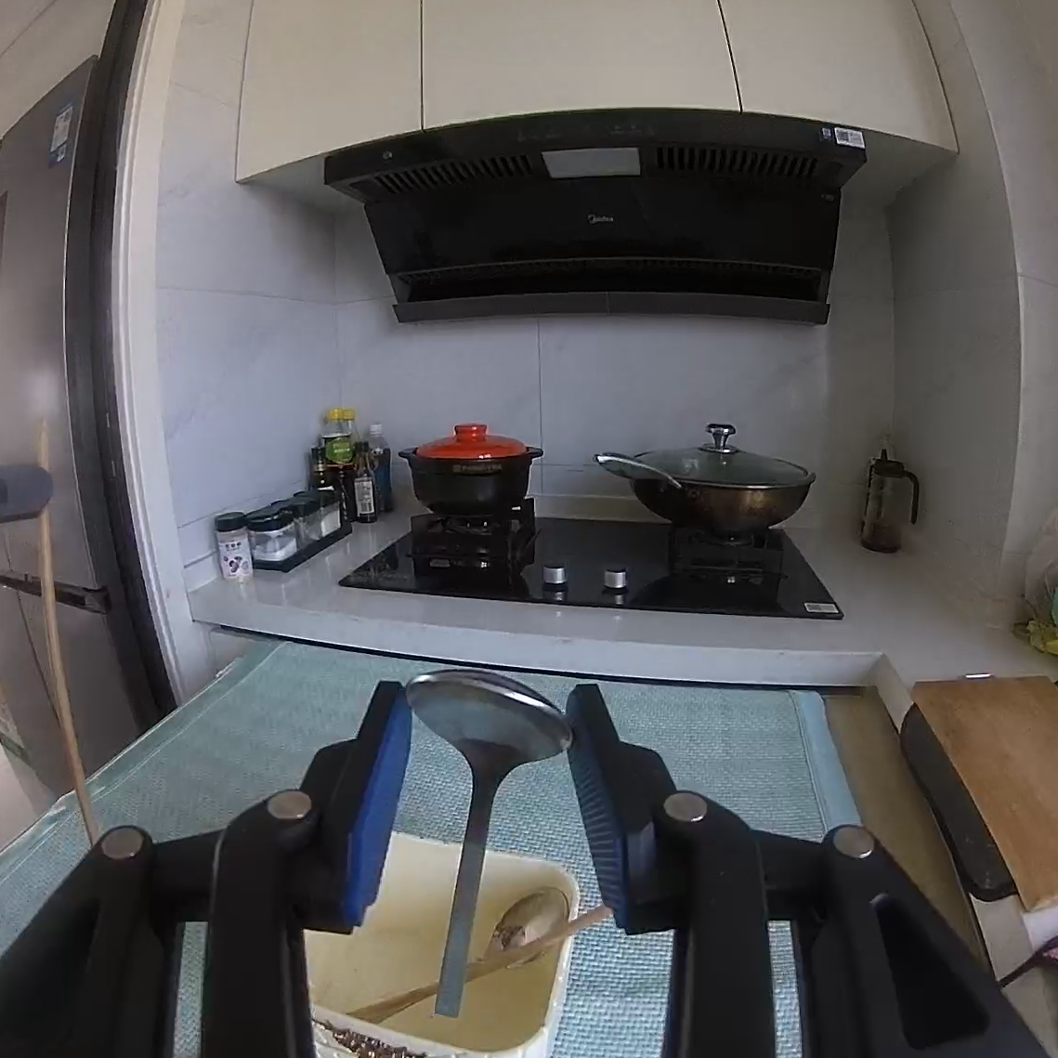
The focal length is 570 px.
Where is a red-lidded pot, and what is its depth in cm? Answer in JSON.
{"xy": [471, 470], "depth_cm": 91.2}
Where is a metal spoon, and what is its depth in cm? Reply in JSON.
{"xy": [496, 722], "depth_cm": 10.2}
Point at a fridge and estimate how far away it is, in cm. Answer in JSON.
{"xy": [42, 382], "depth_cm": 77.1}
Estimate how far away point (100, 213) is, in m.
0.62
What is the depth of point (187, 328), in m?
0.80
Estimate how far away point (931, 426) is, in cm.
78.3
